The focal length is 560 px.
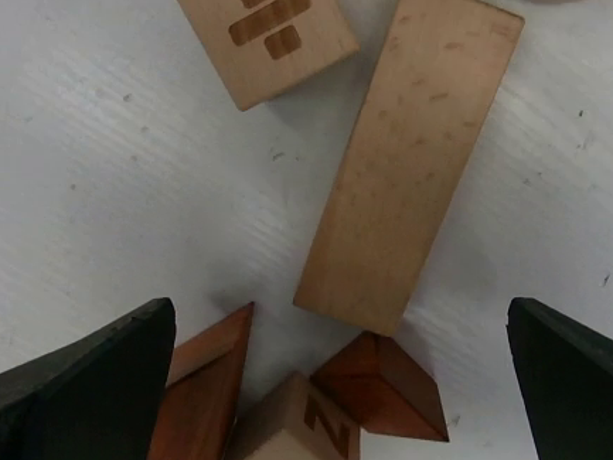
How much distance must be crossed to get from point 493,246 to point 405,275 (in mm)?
27

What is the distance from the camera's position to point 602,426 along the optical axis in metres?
0.092

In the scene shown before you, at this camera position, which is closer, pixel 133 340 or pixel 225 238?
pixel 133 340

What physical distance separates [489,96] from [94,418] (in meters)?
0.108

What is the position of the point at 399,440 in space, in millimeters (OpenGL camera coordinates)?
(30, -68, -177)

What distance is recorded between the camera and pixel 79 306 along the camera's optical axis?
6.61 inches

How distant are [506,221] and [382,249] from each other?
3.5cm

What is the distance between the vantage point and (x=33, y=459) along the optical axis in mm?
85

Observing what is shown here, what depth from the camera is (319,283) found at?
0.478ft

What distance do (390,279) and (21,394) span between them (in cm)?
8.7

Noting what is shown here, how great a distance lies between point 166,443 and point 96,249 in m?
0.057

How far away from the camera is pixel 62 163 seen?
0.507 feet

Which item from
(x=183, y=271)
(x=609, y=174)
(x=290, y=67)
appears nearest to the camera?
(x=290, y=67)

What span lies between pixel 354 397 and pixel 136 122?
96mm

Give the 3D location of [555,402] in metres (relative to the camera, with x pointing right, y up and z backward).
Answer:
(0.052, -0.036, -0.113)

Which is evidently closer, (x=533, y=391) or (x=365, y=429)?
(x=533, y=391)

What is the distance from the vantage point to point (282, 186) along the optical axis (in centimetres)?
14.9

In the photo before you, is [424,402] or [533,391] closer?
[533,391]

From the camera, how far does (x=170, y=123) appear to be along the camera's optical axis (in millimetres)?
148

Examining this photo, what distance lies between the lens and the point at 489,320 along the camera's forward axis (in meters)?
0.157

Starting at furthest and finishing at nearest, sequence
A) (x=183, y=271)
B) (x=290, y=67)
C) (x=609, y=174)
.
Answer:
(x=183, y=271), (x=609, y=174), (x=290, y=67)

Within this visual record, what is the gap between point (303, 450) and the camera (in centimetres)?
14.3

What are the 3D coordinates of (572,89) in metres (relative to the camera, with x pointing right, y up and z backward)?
(0.066, 0.035, -0.133)
